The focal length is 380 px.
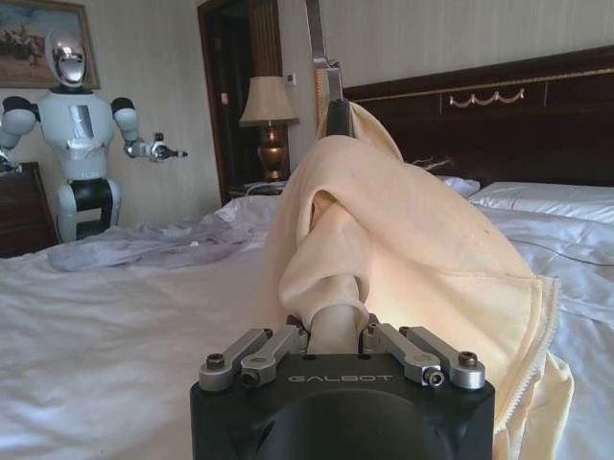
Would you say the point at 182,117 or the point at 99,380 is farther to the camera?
the point at 182,117

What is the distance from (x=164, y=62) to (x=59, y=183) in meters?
1.40

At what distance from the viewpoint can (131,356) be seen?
63.3cm

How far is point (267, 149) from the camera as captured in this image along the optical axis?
271.8 cm

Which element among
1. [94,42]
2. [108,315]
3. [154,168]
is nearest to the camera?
[108,315]

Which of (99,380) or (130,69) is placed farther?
(130,69)

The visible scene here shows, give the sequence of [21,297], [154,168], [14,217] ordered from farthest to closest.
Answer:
1. [154,168]
2. [14,217]
3. [21,297]

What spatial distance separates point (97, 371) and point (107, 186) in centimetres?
149.2

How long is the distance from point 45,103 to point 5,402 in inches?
58.79

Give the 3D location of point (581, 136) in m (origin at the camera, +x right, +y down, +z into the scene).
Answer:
(1.117, -0.404, 1.535)

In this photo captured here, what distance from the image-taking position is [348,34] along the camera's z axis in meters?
2.32

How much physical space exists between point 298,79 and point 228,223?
1.59m

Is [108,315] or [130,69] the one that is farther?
[130,69]

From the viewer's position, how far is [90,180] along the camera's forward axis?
5.863ft

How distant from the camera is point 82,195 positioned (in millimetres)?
1778

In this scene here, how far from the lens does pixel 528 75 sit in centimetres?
161.9

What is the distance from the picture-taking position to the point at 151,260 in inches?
44.13

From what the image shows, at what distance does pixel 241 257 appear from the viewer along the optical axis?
1.17 m

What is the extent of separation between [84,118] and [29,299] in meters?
1.02

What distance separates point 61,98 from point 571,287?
192.8 centimetres

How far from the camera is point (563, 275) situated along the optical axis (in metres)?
0.81

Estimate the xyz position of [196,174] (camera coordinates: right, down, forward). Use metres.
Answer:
(-1.130, -0.604, 3.777)

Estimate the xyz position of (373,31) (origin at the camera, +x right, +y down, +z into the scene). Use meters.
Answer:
(0.374, -1.186, 2.181)
